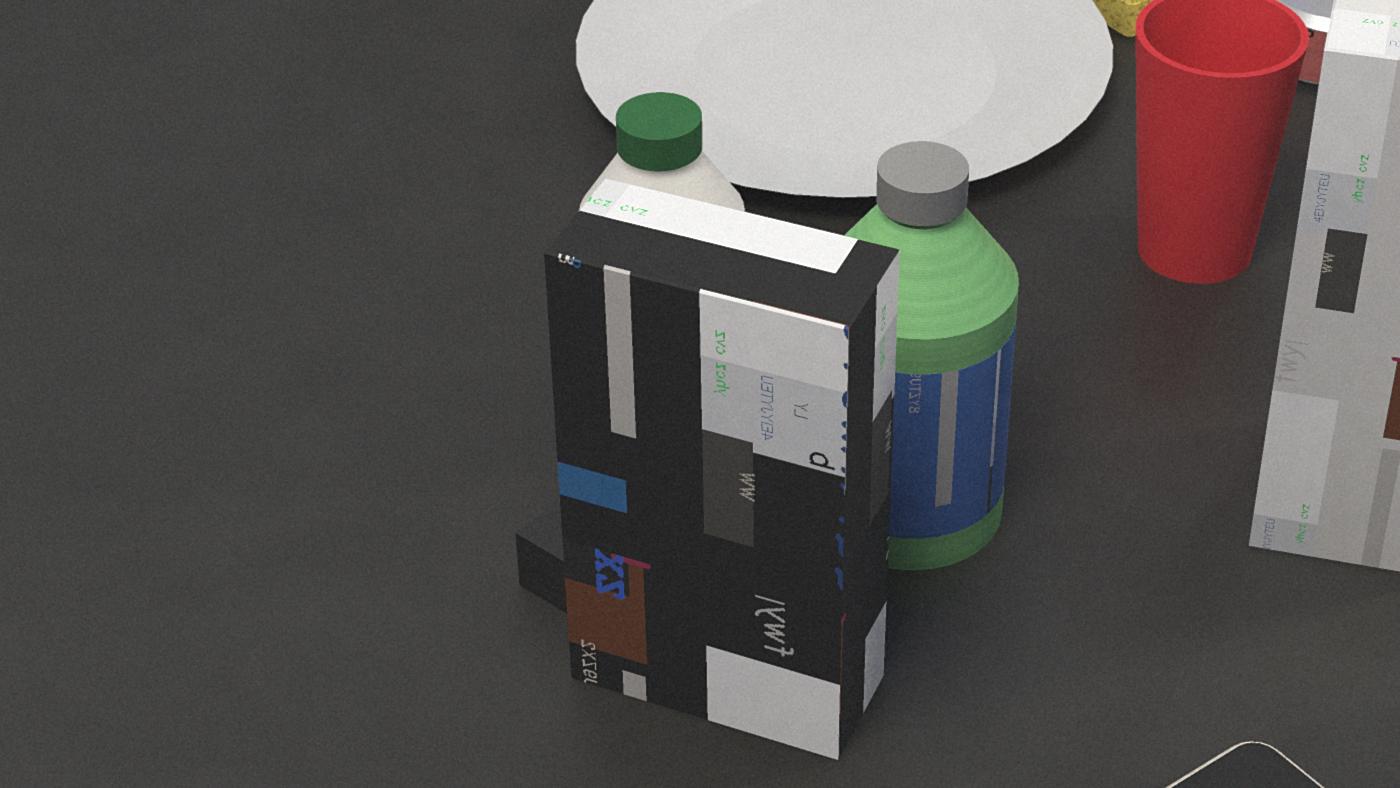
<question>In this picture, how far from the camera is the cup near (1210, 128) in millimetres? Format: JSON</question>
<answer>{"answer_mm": 1025}</answer>
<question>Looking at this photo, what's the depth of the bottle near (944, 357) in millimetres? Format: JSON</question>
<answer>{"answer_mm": 894}</answer>
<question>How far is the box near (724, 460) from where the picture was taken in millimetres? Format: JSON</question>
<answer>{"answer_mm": 822}</answer>
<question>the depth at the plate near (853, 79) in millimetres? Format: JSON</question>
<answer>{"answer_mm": 1192}</answer>
